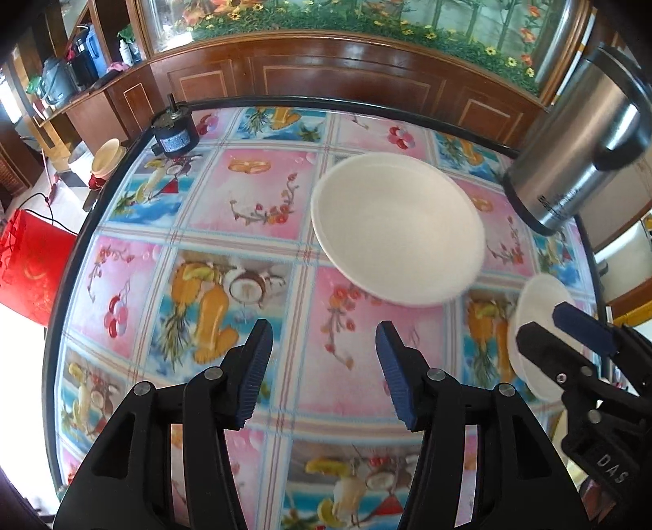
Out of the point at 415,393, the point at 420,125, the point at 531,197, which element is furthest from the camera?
the point at 420,125

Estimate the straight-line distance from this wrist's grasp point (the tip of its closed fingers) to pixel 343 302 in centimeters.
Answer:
8.4

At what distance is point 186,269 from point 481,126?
1.246 m

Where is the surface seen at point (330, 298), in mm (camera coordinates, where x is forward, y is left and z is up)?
(213, -6, -27)

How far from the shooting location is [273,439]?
16.2cm

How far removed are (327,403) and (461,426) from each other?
0.475 ft

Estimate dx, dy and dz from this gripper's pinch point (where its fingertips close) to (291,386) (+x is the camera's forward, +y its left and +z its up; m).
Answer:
(0.052, 0.024, -0.059)

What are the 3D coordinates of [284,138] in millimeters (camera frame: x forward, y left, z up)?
(294, 50, 166)

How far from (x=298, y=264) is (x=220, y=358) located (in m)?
0.107

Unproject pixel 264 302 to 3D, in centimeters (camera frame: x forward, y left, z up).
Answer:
(20.9, 5.0, -3.0)

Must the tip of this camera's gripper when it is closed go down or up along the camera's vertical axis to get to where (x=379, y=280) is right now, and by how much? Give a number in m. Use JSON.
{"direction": "up", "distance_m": 0.022}

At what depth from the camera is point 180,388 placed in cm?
7.2

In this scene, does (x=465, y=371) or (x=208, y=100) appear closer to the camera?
(x=465, y=371)

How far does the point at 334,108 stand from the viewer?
32.2 centimetres

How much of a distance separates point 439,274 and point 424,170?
10.0 centimetres

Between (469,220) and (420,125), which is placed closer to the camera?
(469,220)

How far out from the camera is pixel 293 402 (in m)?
0.177

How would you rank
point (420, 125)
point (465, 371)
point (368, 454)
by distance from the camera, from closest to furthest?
point (368, 454) < point (465, 371) < point (420, 125)

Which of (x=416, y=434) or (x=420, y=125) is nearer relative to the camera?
(x=416, y=434)

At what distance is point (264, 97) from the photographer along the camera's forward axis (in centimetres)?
32.6

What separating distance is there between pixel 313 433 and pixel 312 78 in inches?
42.49

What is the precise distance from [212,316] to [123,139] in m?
1.307

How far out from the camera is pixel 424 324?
0.206m

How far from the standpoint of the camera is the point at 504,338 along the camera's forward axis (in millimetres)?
202

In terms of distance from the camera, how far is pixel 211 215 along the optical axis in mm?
243

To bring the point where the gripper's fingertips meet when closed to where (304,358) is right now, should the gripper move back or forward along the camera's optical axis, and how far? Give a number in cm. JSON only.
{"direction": "forward", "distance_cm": 6.1}

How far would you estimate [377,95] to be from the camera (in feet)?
2.763
